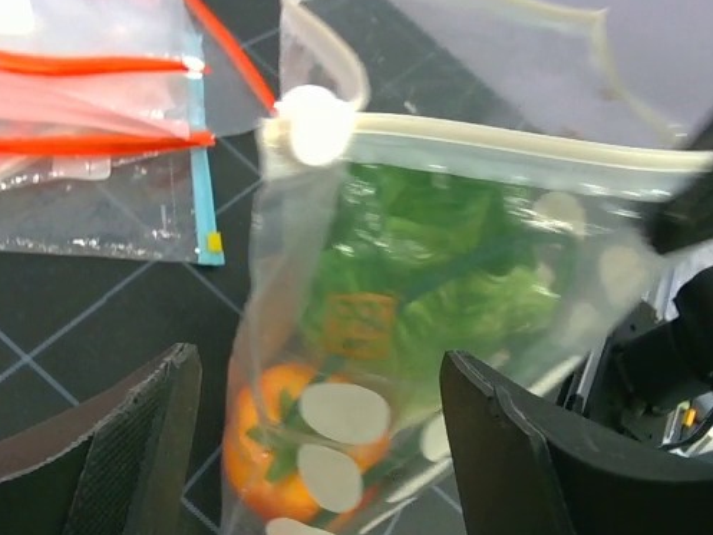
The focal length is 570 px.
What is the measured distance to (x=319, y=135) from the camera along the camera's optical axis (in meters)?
0.119

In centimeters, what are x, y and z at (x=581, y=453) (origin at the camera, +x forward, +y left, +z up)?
(7.8, -3.1, -2.6)

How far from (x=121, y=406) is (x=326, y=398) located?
3.28 inches

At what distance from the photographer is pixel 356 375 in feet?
0.546

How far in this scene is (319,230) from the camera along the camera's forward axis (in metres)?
0.138

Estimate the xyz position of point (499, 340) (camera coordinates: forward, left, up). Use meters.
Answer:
(0.161, -0.041, -0.021)

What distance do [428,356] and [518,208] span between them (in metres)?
0.050

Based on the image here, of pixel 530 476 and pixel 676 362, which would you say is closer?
pixel 530 476

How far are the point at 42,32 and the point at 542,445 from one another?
43.7 centimetres

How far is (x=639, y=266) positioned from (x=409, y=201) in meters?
0.064

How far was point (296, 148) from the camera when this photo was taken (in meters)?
0.119

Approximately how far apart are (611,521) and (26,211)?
0.349 m

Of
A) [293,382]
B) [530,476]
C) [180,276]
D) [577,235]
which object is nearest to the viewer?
[530,476]

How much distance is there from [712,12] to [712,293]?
334mm

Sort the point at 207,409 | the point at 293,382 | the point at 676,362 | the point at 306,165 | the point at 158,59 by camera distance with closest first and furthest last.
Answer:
the point at 306,165 → the point at 293,382 → the point at 207,409 → the point at 158,59 → the point at 676,362

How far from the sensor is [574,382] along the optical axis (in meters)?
0.466

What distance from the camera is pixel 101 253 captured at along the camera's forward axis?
332 millimetres

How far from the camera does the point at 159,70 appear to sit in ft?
1.326

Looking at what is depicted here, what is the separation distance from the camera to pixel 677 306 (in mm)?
431

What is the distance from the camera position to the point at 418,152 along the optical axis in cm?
12.7

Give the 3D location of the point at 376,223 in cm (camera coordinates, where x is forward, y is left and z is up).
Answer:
(13.8, -0.5, 1.1)

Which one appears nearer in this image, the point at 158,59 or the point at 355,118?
the point at 355,118

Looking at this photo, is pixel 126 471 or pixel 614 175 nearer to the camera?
pixel 126 471
